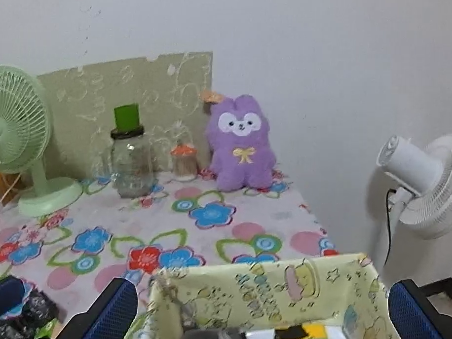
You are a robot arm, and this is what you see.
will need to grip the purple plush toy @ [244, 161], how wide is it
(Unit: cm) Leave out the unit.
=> 12.3
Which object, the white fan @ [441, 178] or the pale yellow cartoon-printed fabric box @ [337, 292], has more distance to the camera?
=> white fan
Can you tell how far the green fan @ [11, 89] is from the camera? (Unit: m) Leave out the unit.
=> 0.374
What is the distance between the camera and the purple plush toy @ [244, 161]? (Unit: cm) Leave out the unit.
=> 60.6
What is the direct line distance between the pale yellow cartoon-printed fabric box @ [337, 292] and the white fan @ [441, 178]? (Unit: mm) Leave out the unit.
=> 526
